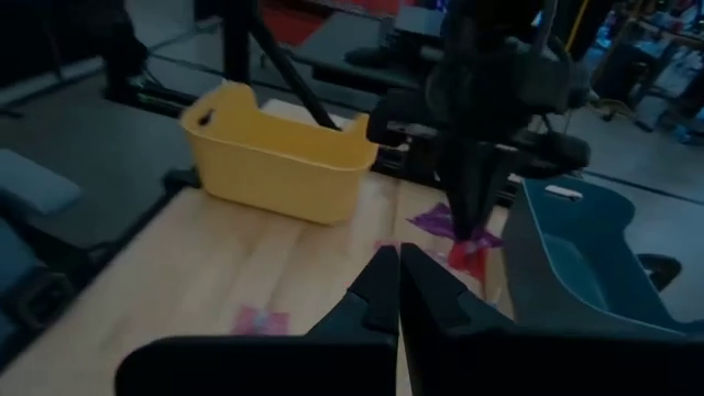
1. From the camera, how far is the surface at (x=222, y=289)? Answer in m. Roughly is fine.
0.43 m.
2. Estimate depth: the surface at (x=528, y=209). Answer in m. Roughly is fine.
0.49 m.
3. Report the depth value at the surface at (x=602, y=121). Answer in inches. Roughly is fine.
141 in.
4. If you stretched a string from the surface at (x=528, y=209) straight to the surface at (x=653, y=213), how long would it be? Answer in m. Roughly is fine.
2.65 m.
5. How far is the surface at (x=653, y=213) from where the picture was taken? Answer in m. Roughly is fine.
2.42 m.
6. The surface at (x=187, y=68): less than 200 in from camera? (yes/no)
Yes.
